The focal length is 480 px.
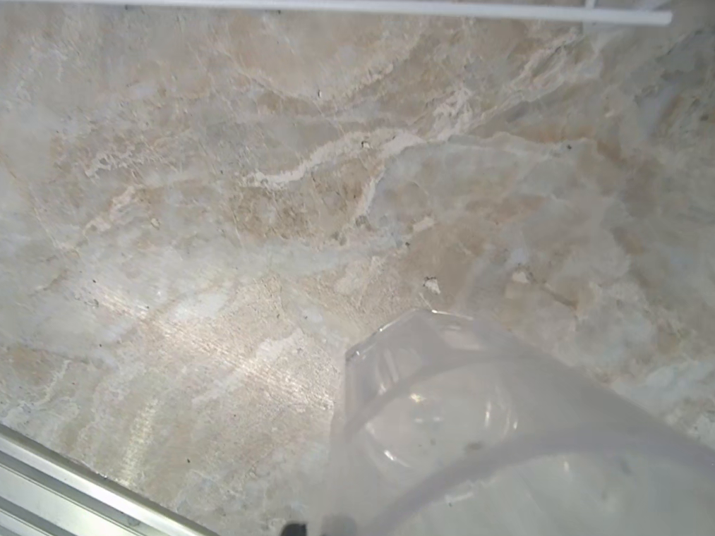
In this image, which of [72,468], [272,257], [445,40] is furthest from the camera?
[72,468]

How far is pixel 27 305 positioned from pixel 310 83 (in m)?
0.204

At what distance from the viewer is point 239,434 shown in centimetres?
26.7

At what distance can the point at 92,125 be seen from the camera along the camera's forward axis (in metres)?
0.250

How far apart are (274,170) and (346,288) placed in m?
0.069

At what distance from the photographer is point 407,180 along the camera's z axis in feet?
0.794

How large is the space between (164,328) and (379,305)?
12.2cm

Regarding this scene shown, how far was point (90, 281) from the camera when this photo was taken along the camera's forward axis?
0.262 m

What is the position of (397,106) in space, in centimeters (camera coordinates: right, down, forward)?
(1.8, -7.4, 23.8)

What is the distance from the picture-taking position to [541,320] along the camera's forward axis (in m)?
0.246

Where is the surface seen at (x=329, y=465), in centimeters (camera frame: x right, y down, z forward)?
(-1.7, 10.4, 26.2)

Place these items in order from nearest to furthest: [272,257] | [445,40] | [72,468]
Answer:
[445,40], [272,257], [72,468]

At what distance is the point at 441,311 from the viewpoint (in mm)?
249

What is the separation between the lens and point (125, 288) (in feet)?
0.855

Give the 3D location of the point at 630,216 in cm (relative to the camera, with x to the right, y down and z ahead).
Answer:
(12.8, -2.3, 23.7)

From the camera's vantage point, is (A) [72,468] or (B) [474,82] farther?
(A) [72,468]

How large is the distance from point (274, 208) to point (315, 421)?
11.3 centimetres

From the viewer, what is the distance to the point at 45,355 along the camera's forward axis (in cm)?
27.0

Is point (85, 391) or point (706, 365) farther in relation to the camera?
point (85, 391)

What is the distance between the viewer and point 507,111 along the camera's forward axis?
0.769ft

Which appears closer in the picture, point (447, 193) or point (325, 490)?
point (447, 193)

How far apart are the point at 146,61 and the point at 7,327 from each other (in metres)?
0.170

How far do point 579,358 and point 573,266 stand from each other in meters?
0.044
